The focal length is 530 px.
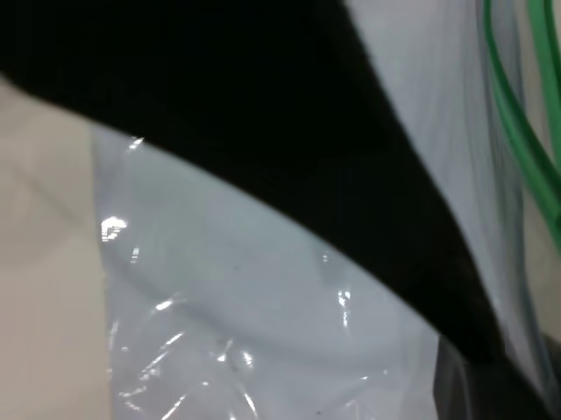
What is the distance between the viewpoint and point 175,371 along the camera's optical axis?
0.738ft

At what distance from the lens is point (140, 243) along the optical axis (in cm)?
24.6

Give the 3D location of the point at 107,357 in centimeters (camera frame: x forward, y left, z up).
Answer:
(23.9, 7.5, -6.4)

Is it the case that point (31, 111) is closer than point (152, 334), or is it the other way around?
point (152, 334)

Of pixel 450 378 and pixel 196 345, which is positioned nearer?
pixel 450 378

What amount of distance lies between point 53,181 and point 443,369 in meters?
0.231

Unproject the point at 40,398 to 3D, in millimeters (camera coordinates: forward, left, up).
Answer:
(246, 107, -84)

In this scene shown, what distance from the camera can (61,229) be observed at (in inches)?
10.64

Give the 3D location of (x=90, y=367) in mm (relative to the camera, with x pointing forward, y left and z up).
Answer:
(242, 83, -69)

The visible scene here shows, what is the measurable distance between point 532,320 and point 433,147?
73 millimetres

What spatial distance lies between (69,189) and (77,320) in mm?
68

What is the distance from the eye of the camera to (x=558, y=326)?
0.180 metres

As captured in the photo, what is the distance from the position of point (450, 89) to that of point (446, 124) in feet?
0.046

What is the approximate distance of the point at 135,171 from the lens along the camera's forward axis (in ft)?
0.844

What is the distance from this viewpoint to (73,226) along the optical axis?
26.8cm

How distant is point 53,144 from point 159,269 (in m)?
0.105

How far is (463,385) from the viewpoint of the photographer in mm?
97

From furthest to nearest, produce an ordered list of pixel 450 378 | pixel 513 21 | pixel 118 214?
pixel 118 214 → pixel 513 21 → pixel 450 378

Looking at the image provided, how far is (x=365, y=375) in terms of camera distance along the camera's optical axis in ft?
0.656

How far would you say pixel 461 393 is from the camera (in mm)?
95

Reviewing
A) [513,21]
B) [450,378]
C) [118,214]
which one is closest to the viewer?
[450,378]

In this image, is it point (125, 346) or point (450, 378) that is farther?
point (125, 346)

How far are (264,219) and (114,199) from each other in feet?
0.261
